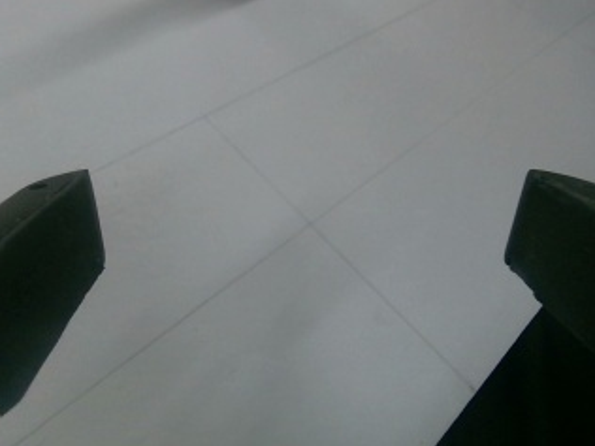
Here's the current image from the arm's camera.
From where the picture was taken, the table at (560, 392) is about 19.1 centimeters away.
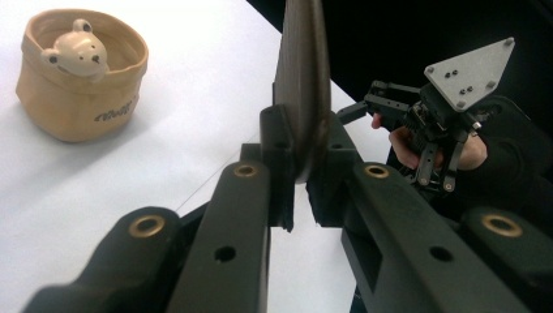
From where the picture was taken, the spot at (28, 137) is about 22.1 centimeters away.
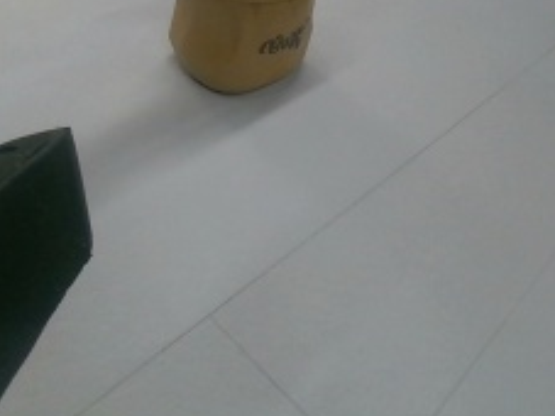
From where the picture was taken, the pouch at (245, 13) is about 27.6 centimeters away.
